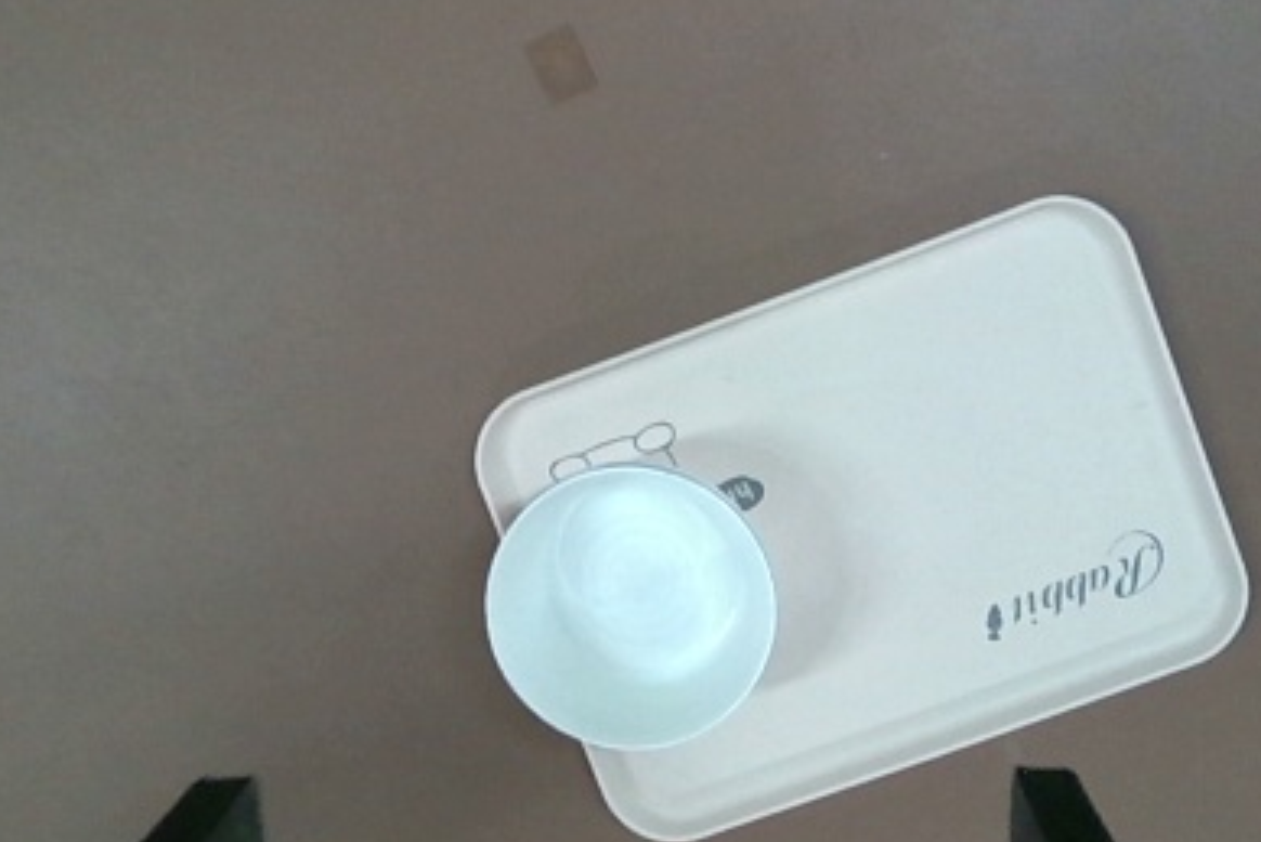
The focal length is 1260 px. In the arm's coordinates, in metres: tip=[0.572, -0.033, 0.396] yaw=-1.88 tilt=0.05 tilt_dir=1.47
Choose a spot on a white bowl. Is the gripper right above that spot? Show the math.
White bowl: at (628, 580)
Spot straight below the gripper: (740, 371)
Offset right in the picture ≈ -0.050 m
Offset up in the picture ≈ -0.089 m
Picture right, in the arm's axes = (cos(yaw), sin(yaw)) = (cos(-1.88), sin(-1.88)) = (-0.304, -0.953)
Picture up, in the arm's axes = (-sin(yaw), cos(yaw)) = (0.953, -0.304)
Move = offset right * picture right + offset up * picture up = -0.050 * (-0.304, -0.953) + (-0.089) * (0.953, -0.304) = (-0.070, 0.075) m
Target = tip + move = (0.572, -0.033) + (-0.070, 0.075) = (0.502, 0.042) m
Distance to move = sqrt((-0.070)^2 + 0.075^2) = 0.103 m
Lined up (within 0.02 m)? 0.103 >= 0.02, so no
